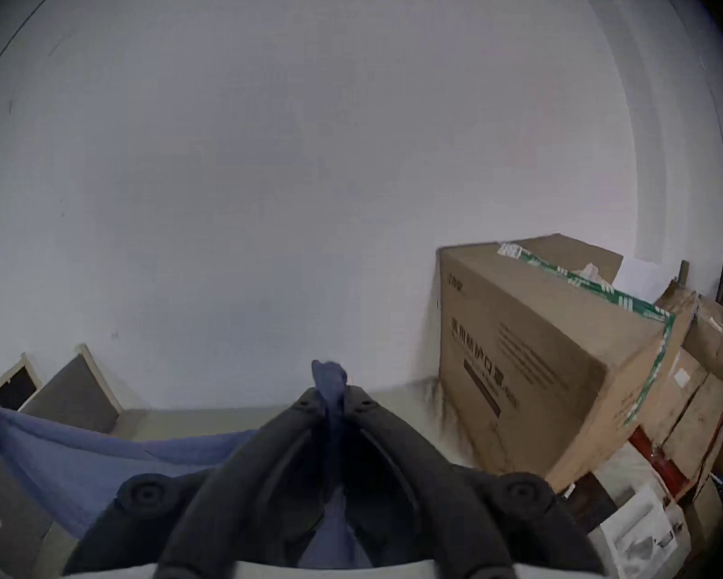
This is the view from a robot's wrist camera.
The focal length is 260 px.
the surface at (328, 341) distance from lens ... 0.85 m
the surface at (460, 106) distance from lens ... 0.63 m
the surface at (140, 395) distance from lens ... 0.83 m
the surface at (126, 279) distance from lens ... 0.66 m
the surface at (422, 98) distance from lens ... 0.61 m
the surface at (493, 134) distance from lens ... 0.67 m
